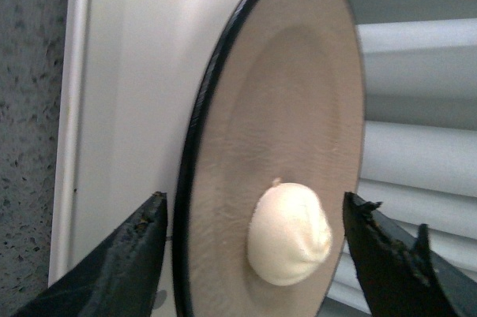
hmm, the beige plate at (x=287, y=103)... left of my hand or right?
right
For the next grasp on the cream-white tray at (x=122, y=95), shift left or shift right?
left
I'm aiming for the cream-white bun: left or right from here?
right
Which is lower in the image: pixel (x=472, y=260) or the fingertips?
pixel (x=472, y=260)
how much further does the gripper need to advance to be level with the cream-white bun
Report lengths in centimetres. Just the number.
3.7
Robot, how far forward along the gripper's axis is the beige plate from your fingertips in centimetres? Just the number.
10.1
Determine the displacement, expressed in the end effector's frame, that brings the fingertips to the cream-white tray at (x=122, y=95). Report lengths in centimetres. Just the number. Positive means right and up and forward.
(-4.8, 2.0, 3.8)
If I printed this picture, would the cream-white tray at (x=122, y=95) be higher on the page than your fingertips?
yes
